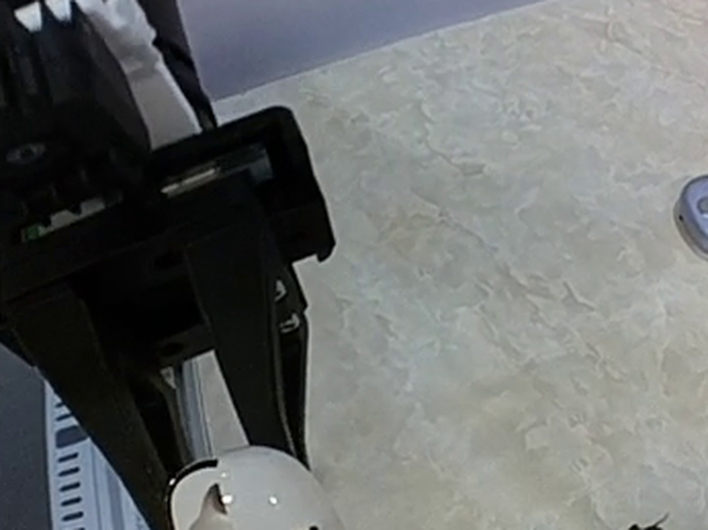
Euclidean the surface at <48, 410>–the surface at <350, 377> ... 24 centimetres.
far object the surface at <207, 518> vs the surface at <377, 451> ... The surface at <377, 451>.
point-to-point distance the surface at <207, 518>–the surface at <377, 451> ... 29 centimetres.
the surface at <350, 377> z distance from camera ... 45 centimetres.
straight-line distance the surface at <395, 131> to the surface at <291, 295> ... 39 centimetres.
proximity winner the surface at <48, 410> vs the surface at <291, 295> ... The surface at <291, 295>.
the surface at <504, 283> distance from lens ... 47 centimetres.
